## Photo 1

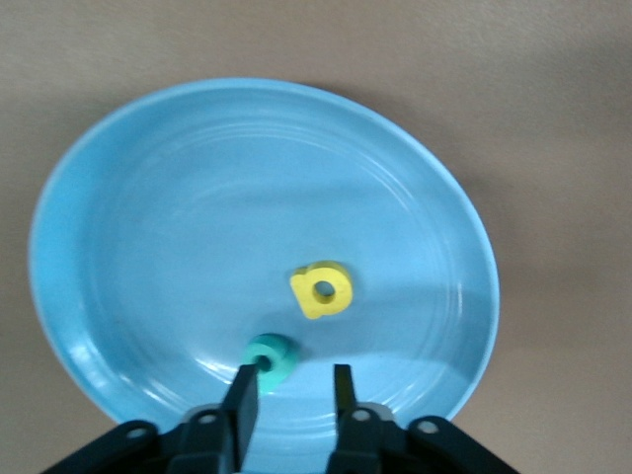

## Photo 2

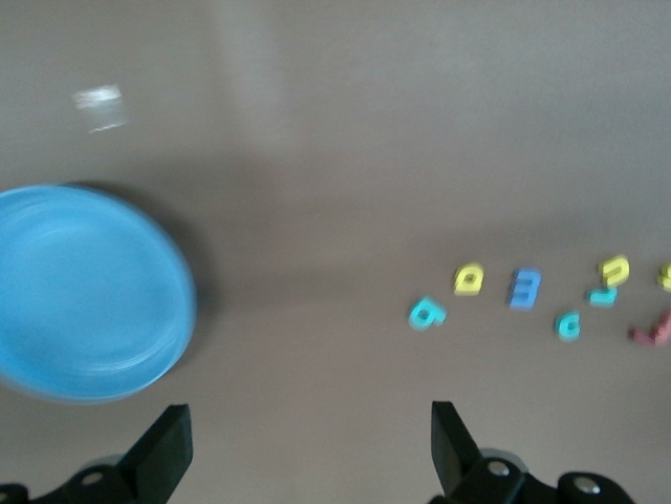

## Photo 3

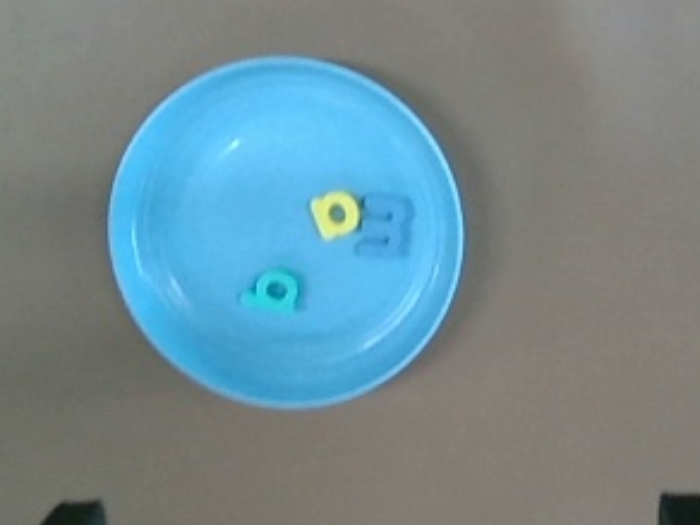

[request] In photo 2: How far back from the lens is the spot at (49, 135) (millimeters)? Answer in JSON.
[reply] {"value_mm": 321}
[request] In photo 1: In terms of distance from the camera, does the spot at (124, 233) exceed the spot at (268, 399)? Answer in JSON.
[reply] {"value": false}
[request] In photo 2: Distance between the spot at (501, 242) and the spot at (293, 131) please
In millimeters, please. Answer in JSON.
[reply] {"value_mm": 213}
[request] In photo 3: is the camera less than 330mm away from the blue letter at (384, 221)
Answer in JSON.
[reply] {"value": false}
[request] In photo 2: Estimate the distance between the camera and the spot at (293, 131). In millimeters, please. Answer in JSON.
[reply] {"value_mm": 332}
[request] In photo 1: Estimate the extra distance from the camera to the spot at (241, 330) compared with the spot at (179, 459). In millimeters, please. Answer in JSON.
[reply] {"value_mm": 98}
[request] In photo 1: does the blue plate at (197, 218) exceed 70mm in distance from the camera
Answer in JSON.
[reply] {"value": true}
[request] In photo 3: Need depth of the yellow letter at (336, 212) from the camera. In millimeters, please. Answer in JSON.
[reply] {"value_mm": 534}
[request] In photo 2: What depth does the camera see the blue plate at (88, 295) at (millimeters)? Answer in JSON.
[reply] {"value_mm": 363}
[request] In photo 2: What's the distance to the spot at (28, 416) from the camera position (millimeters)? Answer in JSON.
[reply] {"value_mm": 408}
